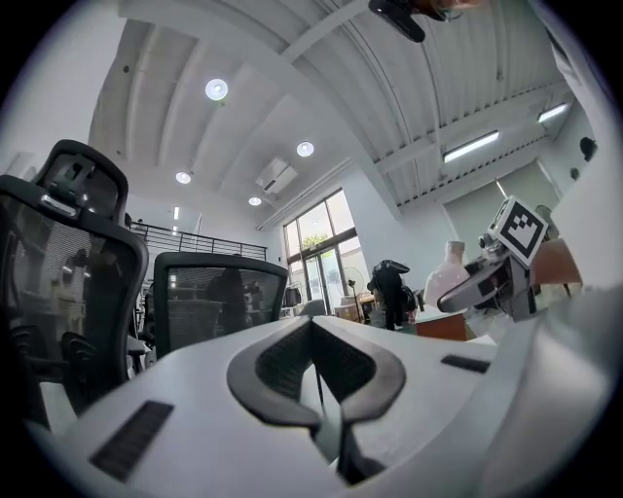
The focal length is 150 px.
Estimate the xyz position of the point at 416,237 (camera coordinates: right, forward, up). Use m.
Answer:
(2.719, 3.260, 0.210)

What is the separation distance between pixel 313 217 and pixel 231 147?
3.937 metres

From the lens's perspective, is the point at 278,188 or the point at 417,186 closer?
the point at 417,186

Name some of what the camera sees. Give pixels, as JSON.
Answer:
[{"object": "bottle", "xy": [450, 267]}]

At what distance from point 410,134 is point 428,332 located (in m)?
2.459

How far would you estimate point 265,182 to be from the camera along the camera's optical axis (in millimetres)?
5028

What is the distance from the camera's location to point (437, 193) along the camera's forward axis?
2.898 metres

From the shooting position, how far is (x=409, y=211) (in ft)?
11.209

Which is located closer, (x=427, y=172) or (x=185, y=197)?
(x=427, y=172)

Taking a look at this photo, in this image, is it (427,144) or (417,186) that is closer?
(427,144)

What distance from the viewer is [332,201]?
213.60 inches

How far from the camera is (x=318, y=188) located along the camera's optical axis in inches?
213.06

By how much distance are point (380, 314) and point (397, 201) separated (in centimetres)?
277.8

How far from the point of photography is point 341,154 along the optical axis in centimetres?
444.7

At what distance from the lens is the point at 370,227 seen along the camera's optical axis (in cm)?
403.6

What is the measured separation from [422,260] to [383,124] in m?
3.135

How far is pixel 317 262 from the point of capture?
555.5 cm

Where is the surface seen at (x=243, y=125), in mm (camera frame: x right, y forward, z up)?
(-1841, 3194, 3362)
